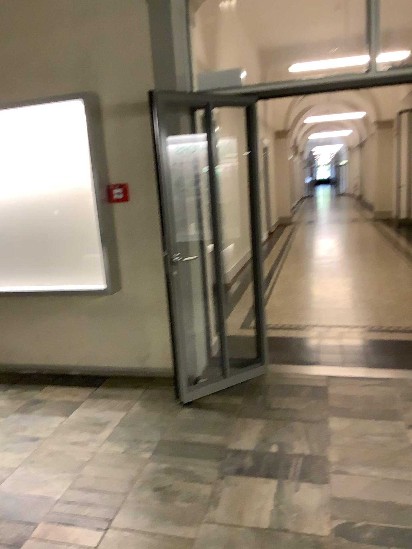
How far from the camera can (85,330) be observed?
3771 mm

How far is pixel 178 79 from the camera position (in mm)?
3217

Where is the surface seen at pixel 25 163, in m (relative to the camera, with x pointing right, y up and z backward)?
(-1.40, 0.83, -3.56)

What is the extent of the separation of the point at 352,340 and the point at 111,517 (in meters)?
2.82

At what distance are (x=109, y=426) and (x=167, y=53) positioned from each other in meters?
2.59

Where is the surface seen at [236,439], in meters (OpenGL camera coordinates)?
(0.19, -1.04, -2.77)

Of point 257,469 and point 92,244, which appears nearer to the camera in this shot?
point 257,469

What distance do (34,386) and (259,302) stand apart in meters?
1.97

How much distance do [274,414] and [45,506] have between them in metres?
1.49

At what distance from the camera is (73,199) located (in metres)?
3.54

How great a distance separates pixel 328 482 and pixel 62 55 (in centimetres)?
333

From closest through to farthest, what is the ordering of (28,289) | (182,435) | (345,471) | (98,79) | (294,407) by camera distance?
(345,471) → (182,435) → (294,407) → (98,79) → (28,289)

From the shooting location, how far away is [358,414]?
2963 millimetres

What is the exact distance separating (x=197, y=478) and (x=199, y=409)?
2.47 ft

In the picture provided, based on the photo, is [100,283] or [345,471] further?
[100,283]

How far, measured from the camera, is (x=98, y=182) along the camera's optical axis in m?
3.39

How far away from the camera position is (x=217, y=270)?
11.1 ft

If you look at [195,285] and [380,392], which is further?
[195,285]

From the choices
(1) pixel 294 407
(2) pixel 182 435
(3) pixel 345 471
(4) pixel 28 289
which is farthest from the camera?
(4) pixel 28 289

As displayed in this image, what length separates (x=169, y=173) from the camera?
11.1ft

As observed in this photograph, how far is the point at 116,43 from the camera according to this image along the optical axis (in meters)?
3.27

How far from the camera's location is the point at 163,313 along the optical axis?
142 inches

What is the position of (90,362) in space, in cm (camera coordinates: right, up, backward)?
(-97, -79, -383)
